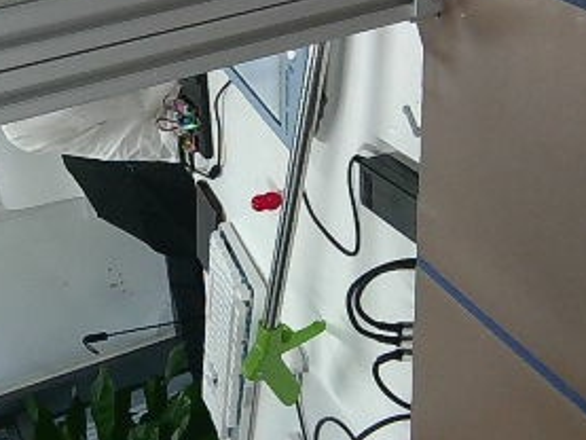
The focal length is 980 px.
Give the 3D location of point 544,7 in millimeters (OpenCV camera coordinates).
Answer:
(134, -115, 548)

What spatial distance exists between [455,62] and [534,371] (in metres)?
0.21

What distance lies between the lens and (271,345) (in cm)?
108.1

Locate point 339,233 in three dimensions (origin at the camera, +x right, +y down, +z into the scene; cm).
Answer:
(4.7, 1.4, 103.5)

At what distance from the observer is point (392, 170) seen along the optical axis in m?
0.87

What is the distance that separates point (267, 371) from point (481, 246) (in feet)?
1.58

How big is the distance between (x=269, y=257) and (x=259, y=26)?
698 millimetres

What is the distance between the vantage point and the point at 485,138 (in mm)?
633

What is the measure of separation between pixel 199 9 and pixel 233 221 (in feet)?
2.64

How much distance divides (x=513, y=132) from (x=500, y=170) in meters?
0.03

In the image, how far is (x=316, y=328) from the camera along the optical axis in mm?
1139

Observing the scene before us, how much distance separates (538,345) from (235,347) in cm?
78.0

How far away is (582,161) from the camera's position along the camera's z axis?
561mm

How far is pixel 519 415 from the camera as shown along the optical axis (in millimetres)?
695

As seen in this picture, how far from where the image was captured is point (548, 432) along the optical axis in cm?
66.9

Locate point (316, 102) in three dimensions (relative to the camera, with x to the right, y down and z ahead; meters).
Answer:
(0.020, -0.106, 0.892)

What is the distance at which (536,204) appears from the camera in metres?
0.61

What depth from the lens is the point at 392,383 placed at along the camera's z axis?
945 millimetres
